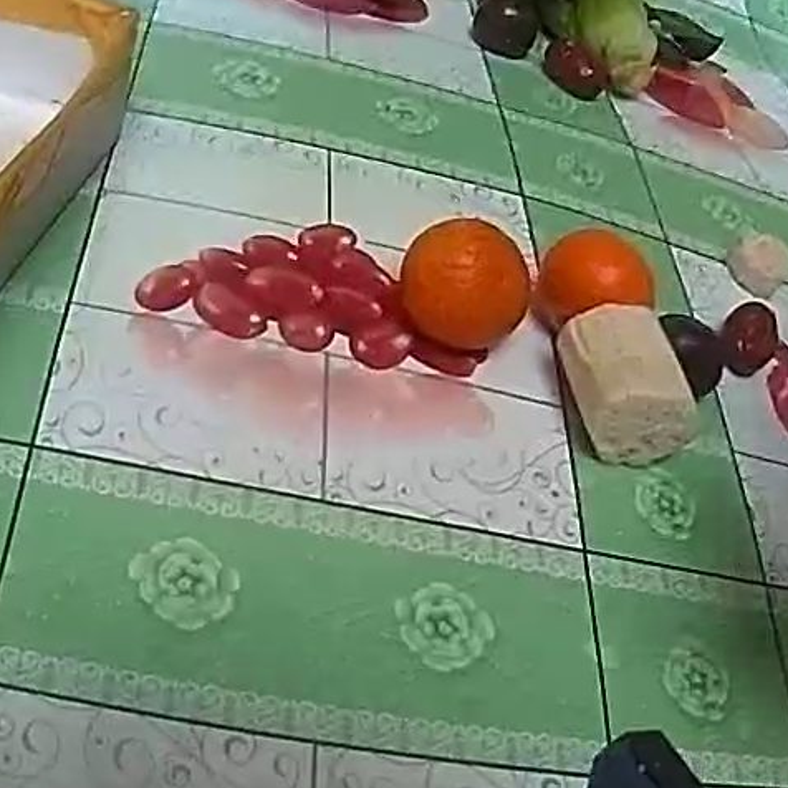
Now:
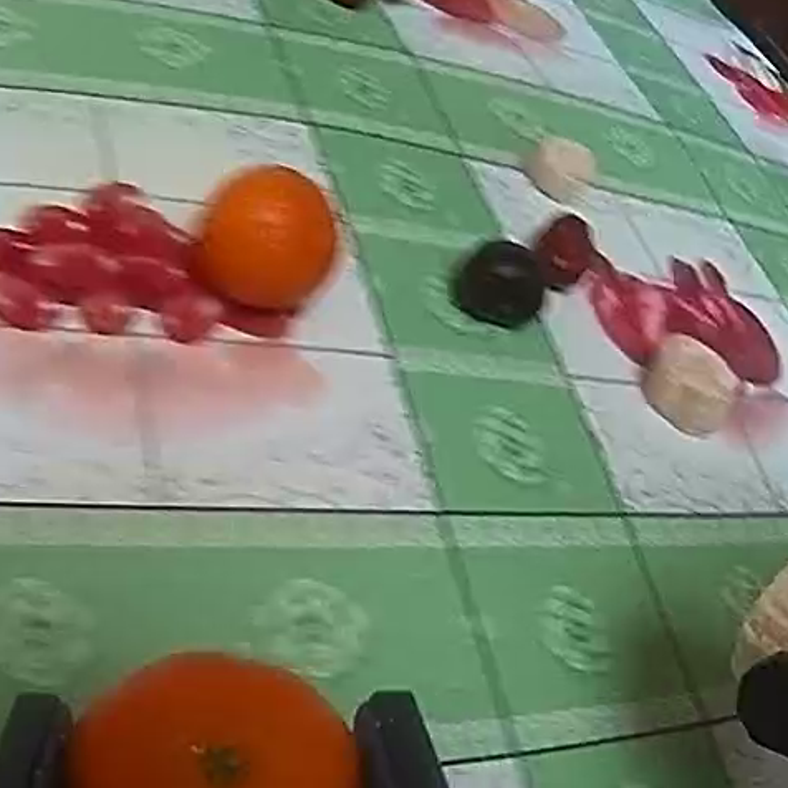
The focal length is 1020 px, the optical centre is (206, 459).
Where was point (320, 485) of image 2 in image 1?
[473, 507]
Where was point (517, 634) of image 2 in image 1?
[637, 671]
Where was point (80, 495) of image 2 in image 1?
[252, 478]
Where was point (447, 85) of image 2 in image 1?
[663, 177]
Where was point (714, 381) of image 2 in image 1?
out of view
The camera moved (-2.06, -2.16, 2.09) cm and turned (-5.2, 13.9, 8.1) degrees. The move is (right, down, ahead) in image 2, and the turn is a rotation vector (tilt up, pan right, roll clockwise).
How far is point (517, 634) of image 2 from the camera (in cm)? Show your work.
Same point in image 1: (637, 671)
Lens distortion: too large to triangulate
Depth ~ 21.8 cm
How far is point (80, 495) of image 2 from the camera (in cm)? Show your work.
Same point in image 1: (252, 478)
Lens distortion: small
With the camera's turn undone = (252, 478) rotated by (5.2, -13.9, -8.1) degrees = (-2, 396)
Disparity in y = 396 - 495 = -99 px
Pixels from centre = 396 - 459 = -63 px
Depth = (focal length * move down - pixels from centre * move ahead) / disparity = (1020 * (-2.16) - (-63) * 2.09) / (-99) = (-2203.2 - (-131.67)) / (-99) = -2071.53 / (-99) = 20.9 cm
